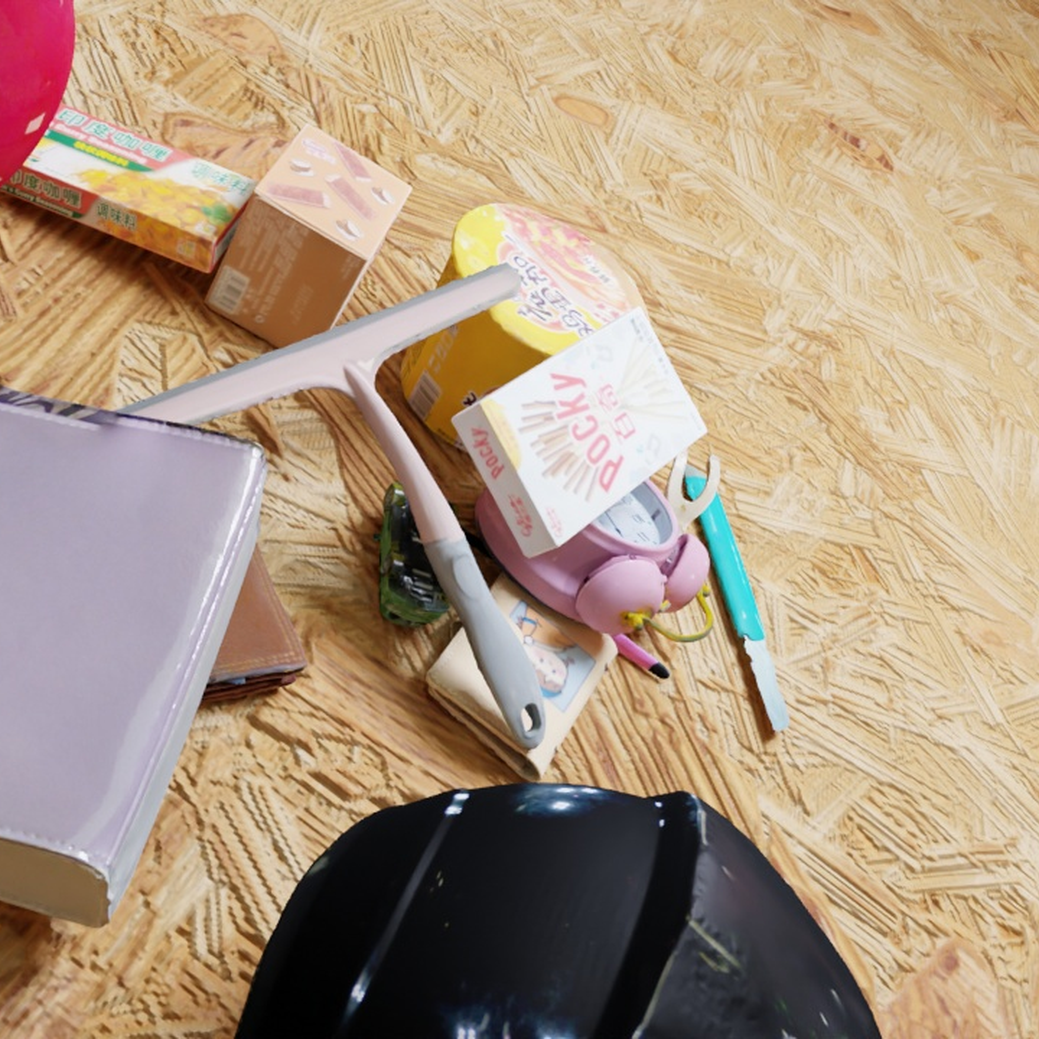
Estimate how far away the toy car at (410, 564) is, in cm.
73.5
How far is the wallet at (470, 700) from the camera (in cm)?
73.1
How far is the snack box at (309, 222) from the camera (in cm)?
81.4
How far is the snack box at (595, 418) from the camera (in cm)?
72.2
